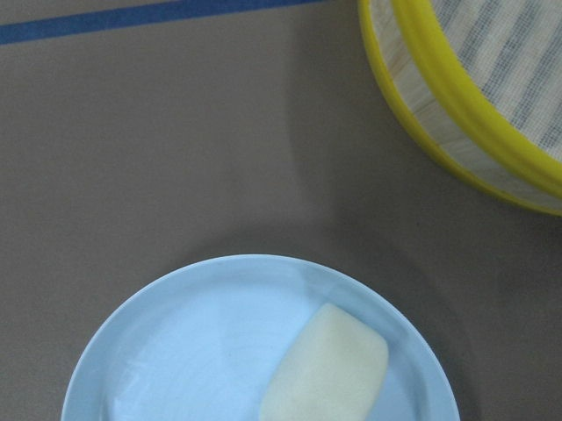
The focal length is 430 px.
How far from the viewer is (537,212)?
7.66 inches

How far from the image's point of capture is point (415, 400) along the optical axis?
19.4 centimetres

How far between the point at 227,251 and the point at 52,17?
0.140 metres

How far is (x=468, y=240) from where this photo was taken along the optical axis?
7.73 inches

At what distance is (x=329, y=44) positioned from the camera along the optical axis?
0.196m

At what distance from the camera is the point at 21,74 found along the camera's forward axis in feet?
0.677

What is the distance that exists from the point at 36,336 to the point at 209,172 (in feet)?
0.396

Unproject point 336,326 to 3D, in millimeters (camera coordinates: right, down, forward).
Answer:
(8, 51, 187)

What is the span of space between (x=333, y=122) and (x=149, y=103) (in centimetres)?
8.7

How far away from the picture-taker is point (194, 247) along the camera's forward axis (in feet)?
0.665

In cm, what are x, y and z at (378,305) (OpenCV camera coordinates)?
(2.6, 4.1, 18.5)

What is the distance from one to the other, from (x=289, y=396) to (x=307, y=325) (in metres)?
0.030

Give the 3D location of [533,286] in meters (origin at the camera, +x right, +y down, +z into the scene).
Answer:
(0.099, 0.035, 0.196)

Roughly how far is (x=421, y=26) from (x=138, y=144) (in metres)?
0.140

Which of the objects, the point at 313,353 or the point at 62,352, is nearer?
the point at 313,353

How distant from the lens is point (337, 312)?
7.50 inches

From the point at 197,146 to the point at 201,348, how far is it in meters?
0.094

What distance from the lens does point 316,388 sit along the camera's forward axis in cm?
17.9

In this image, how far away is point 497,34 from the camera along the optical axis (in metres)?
0.183
